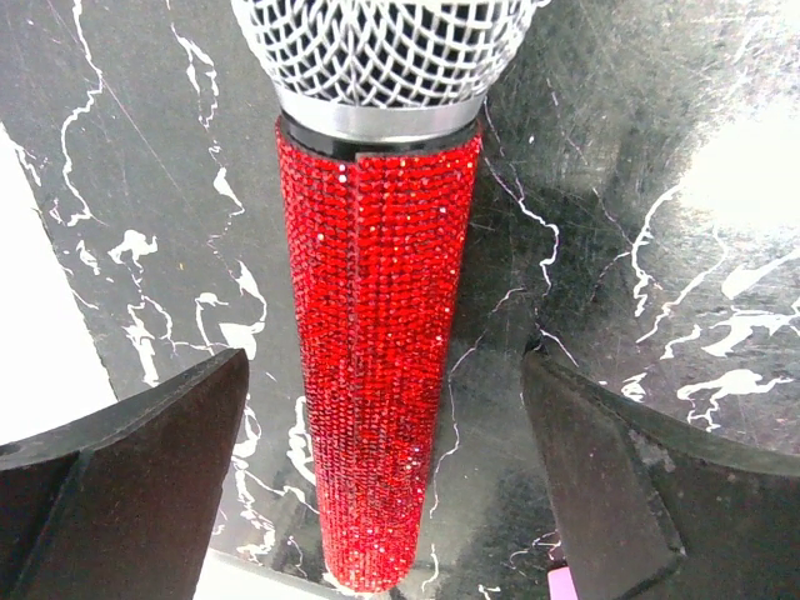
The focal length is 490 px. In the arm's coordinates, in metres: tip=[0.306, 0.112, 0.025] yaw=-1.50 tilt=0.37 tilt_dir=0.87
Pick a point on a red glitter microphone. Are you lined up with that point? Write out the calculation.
Red glitter microphone: at (381, 81)
Going straight down, the gripper lands at: (384, 363)
Offset right in the image ≈ 0.008 m
Offset up in the image ≈ 0.087 m
Image right, in the arm's axes = (cos(yaw), sin(yaw)) = (cos(-1.50), sin(-1.50)) = (0.071, -0.997)
Image up, in the arm's axes = (-sin(yaw), cos(yaw)) = (0.997, 0.071)
Move = offset right × image right + offset up × image up = 0.008 × (0.071, -0.997) + 0.087 × (0.997, 0.071) = (0.087, -0.002) m
New position = tip + move = (0.306, 0.112) + (0.087, -0.002) = (0.393, 0.110) m
Length of the move = √(0.087² + (-0.002)²) = 0.087 m
Lined up (within 0.02 m)? 0.087 ≥ 0.02, so no
